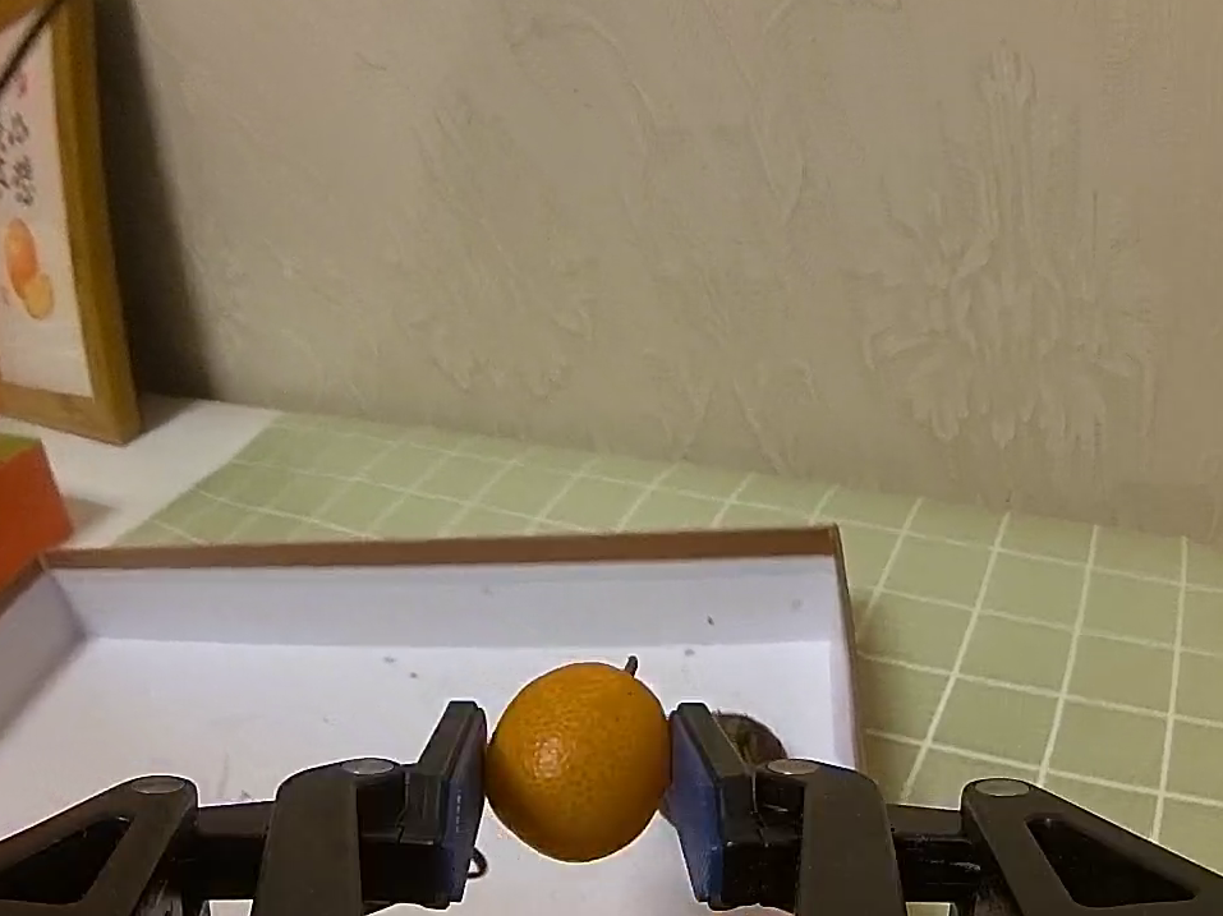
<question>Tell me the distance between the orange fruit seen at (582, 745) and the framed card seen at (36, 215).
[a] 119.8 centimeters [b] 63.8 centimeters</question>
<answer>[b] 63.8 centimeters</answer>
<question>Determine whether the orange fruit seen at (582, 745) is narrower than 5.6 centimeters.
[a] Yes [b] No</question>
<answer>[a] Yes</answer>
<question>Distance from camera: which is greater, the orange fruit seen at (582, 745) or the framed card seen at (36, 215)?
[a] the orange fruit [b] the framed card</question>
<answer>[b] the framed card</answer>
